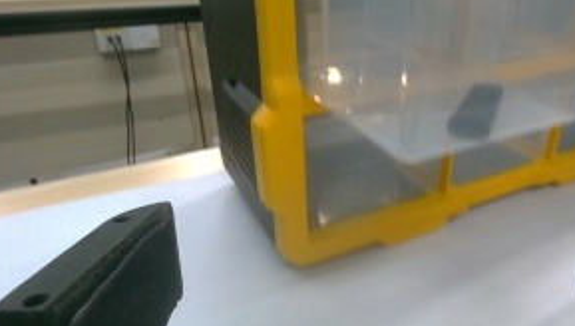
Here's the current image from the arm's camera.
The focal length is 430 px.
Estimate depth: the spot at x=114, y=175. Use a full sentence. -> The range from the camera to the spot at x=114, y=175 is 48.2 cm.
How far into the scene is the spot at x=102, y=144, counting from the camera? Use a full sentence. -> The estimated depth of the spot at x=102, y=144 from the camera is 139.3 cm.
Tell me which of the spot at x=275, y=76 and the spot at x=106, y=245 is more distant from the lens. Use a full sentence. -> In this photo, of the spot at x=275, y=76 and the spot at x=106, y=245, the more distant one is the spot at x=275, y=76.
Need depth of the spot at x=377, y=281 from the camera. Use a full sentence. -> The distance from the camera to the spot at x=377, y=281 is 27.6 cm.
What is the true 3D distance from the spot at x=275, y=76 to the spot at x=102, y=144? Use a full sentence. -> The distance separating the spot at x=275, y=76 and the spot at x=102, y=144 is roughly 128.5 cm.
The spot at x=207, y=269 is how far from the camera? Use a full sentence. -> The spot at x=207, y=269 appears at a camera distance of 29.9 cm.
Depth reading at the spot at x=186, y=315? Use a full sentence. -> Along the camera's viewing axis, the spot at x=186, y=315 is 26.2 cm out.
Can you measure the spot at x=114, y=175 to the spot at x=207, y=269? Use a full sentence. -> As the crow flies, the spot at x=114, y=175 to the spot at x=207, y=269 is 23.1 cm.
